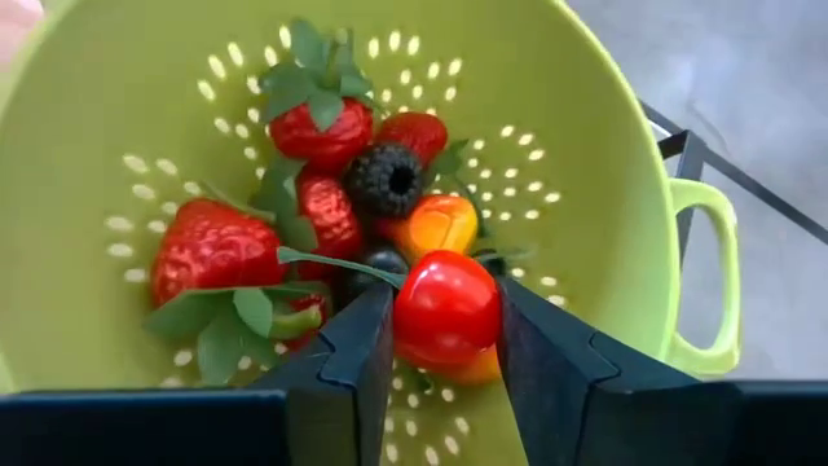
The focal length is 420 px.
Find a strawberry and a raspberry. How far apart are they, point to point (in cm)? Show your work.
Strawberry: at (415, 130), depth ≈ 14.3 cm
Raspberry: at (383, 175), depth ≈ 12.7 cm
Gap across the image ≈ 2.0 cm
Depth gap = 14.3 - 12.7 = 1.6 cm
Distance = √(gap across the image² + depth gap²) = √(2.0² + 1.6²) = 2.6 cm
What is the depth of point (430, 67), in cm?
14.4
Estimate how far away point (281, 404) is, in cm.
3.6
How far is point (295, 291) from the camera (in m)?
0.114
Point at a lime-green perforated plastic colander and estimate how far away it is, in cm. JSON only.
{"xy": [133, 99], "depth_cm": 9.8}
